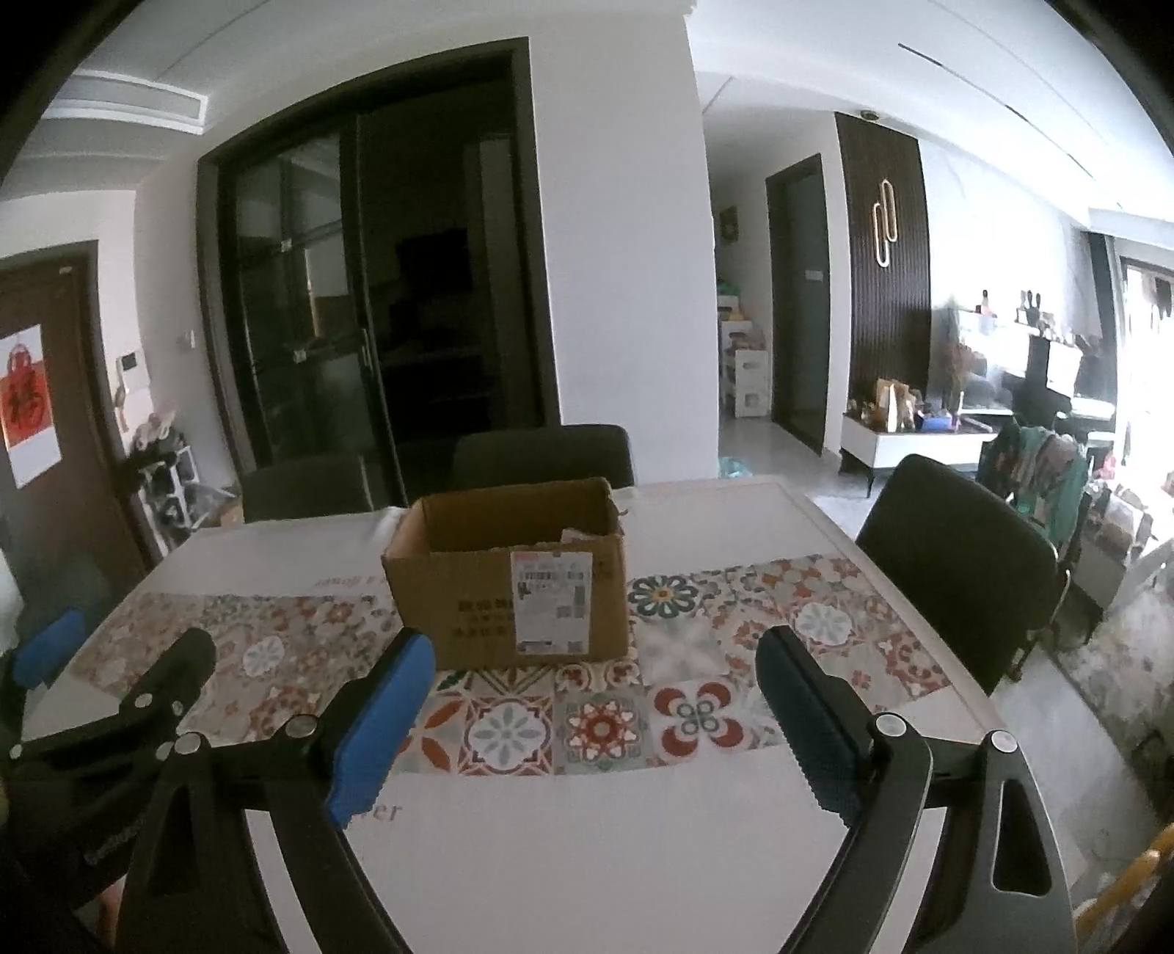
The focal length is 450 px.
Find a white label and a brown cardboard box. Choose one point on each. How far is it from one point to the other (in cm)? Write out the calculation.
White label: pixel (552, 584), depth ≈ 41.8 cm
Brown cardboard box: pixel (454, 558), depth ≈ 39.9 cm
Offset in the image plane ≈ 9.2 cm
Depth offset = 41.8 − 39.9 = 1.9 cm
Total distance = √(offset in the image plane² + depth offset²) = √(9.2² + 1.9²) = 9.4 cm
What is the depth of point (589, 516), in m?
0.547
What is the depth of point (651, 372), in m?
1.582
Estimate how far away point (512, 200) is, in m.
1.412
